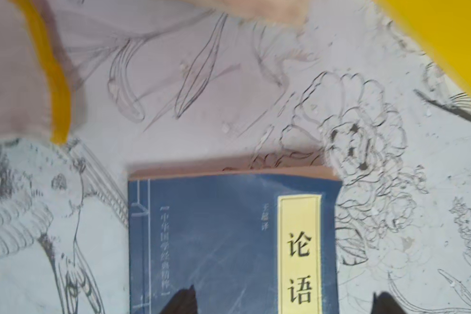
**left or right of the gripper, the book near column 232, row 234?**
My answer: left.

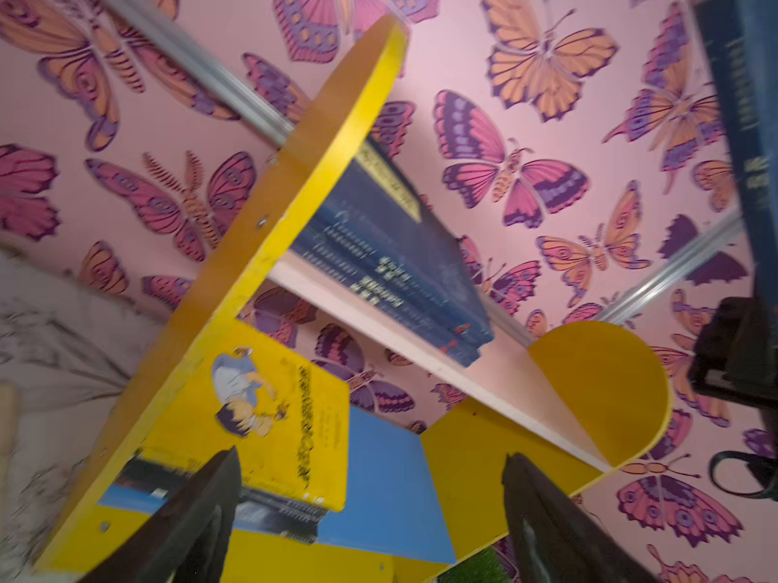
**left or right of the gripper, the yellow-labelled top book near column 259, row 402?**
My answer: left.

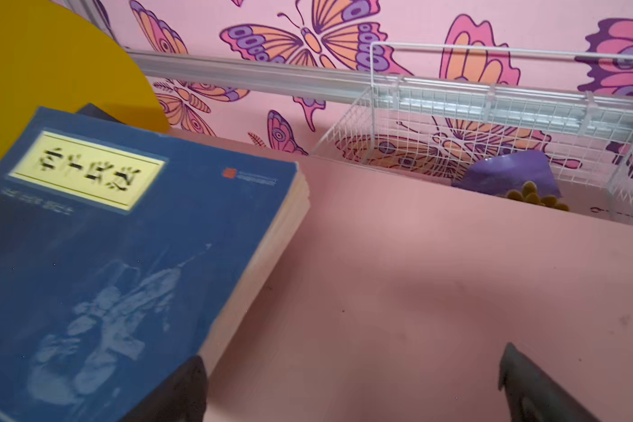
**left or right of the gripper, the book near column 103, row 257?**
My answer: left.

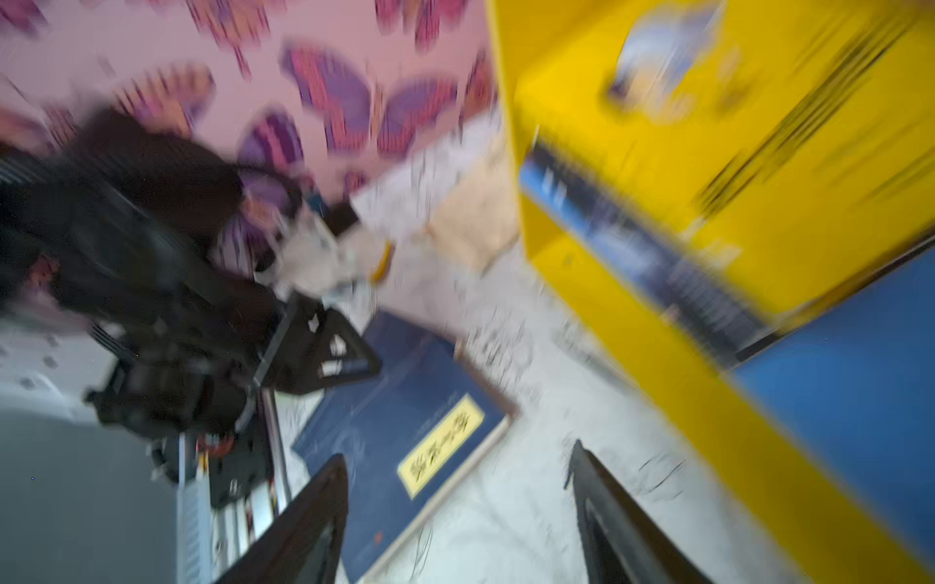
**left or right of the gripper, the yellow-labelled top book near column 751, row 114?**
My answer: right.

